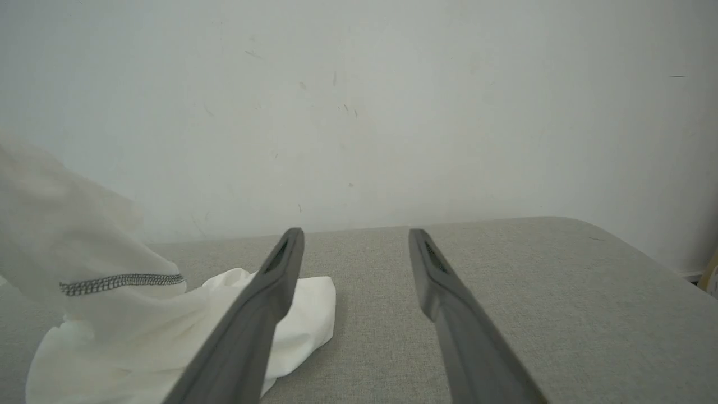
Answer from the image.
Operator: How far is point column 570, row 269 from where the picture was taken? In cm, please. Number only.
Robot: 35.7
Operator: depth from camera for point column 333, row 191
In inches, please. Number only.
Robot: 25.1
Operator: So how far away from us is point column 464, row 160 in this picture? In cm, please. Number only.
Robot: 60.6
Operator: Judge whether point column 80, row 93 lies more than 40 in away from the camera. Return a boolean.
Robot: false
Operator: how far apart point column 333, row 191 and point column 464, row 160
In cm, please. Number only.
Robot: 30.1
